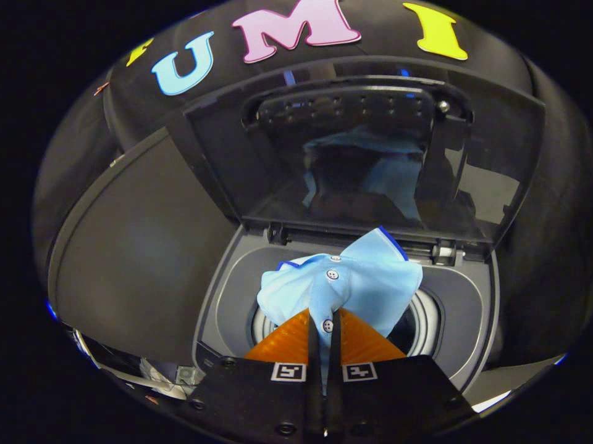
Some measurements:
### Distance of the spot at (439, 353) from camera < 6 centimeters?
nope

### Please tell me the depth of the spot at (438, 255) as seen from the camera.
It's roughly 17.1 centimeters from the lens.

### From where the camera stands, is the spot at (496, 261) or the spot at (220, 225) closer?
Should be the spot at (496, 261).

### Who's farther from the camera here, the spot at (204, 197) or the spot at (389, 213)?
The spot at (204, 197) lies farther out.

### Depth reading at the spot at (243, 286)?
Estimated at 26.7 centimeters.

